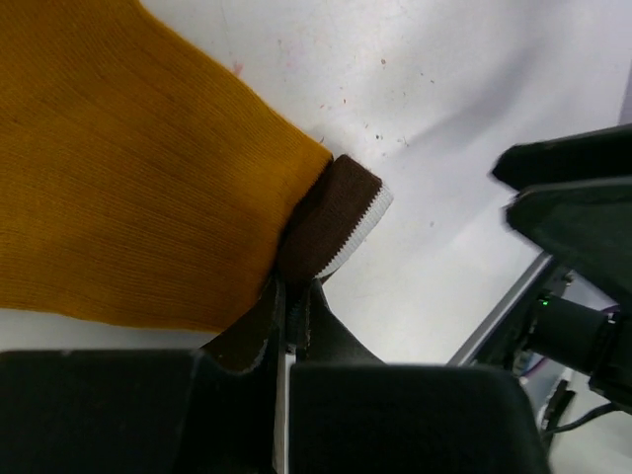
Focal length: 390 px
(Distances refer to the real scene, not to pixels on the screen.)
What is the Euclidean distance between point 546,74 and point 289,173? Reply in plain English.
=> Roughly 0.250 meters.
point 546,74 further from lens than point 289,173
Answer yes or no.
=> yes
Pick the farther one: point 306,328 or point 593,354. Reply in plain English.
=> Point 593,354, I'd say.
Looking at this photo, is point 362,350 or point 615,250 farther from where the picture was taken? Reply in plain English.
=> Point 615,250, it's more distant.
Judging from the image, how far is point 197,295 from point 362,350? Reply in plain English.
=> I get 0.073 meters.
